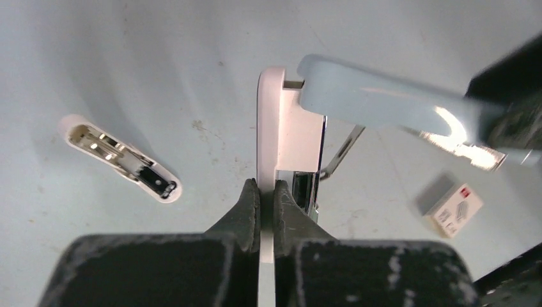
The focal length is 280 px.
Q1. By what amount is the point at <225, 123> deeper than the point at <271, 251>? Don't use digits.
A1. one hundred fifty-five millimetres

Q2. How far off is the point at <250, 166> from the point at <271, 251>? Don't use digits.
A2. one hundred fifty-six millimetres

Q3. Looking at this photo, what's the depth of the point at <53, 219>? Don't use digits.
A3. two hundred fifty-one millimetres

Q4. Give the depth of the point at <68, 227> relative to the camera. Don't use digits.
A4. two hundred fifty-two millimetres

Q5. The point at <250, 166> is how far from the camera? Don't use digits.
A5. two hundred eighty millimetres

Q6. What depth does the camera see the point at <228, 168> at? Don't use digits.
A6. two hundred seventy-seven millimetres

Q7. Let me know the depth of the point at <158, 139>. Don't use digits.
A7. two hundred seventy-three millimetres

